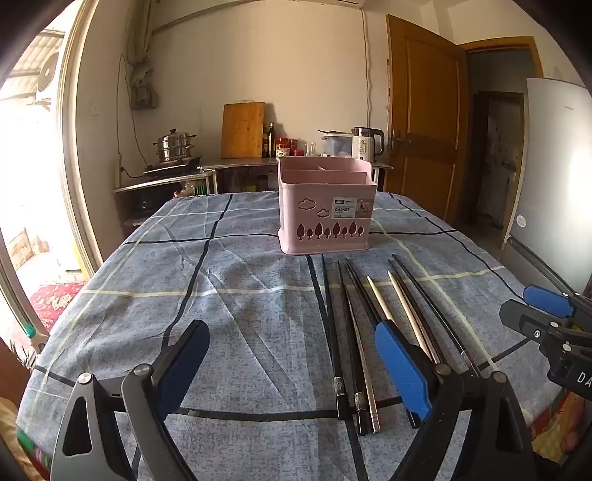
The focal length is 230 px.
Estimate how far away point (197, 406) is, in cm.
14.0
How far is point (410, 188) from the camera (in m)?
1.463
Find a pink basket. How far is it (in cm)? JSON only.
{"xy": [328, 196], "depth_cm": 31.3}
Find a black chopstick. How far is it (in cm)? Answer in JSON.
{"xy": [337, 374], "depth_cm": 17.2}
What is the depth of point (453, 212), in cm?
159.5
